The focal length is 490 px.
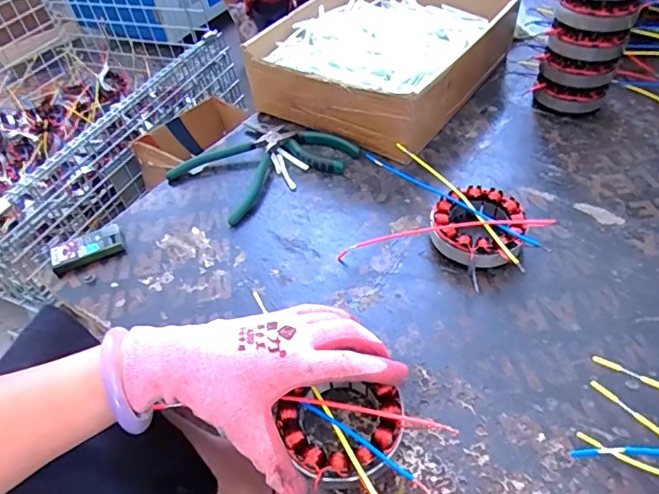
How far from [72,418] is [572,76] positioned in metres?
0.602

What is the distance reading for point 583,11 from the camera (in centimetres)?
52.5

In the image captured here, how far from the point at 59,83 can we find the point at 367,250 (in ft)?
5.148

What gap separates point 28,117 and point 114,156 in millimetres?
494

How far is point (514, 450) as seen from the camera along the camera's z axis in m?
0.343

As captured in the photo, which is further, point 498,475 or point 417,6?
point 417,6

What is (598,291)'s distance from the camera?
425 mm

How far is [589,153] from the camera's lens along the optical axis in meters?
0.553

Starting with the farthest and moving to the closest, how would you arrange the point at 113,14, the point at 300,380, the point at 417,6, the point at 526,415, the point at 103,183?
the point at 113,14 > the point at 103,183 > the point at 417,6 > the point at 526,415 > the point at 300,380

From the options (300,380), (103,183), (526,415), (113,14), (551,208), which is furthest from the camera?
(113,14)

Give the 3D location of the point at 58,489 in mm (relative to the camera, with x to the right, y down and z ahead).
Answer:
(-185, 165, 346)

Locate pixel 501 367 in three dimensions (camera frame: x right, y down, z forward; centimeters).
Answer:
(13.5, 9.4, 38.6)

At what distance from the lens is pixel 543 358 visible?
0.386 metres

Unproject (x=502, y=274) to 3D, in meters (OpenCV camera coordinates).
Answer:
(0.158, 0.025, 0.447)

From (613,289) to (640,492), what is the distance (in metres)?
0.167

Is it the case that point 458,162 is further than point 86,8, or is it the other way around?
point 86,8

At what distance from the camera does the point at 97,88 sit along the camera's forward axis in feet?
4.966

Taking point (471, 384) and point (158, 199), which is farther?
point (158, 199)

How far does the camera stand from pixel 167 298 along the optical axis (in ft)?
1.499

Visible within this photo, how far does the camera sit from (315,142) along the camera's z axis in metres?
0.590

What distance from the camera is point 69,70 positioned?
5.452 ft

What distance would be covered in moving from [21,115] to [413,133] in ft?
4.376

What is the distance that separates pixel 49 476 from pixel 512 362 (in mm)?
340
